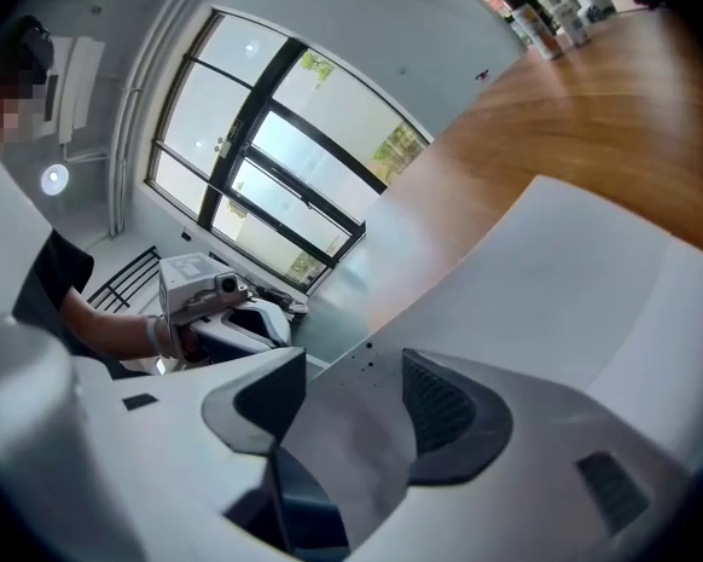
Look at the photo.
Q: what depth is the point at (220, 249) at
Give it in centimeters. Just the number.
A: 303.1
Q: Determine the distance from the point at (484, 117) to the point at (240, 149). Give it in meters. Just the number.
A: 3.257
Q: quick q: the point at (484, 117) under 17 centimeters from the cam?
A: Nope
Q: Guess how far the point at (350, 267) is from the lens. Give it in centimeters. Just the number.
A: 281.0
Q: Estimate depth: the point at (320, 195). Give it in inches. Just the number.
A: 104.1
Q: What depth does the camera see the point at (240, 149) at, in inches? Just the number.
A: 85.4
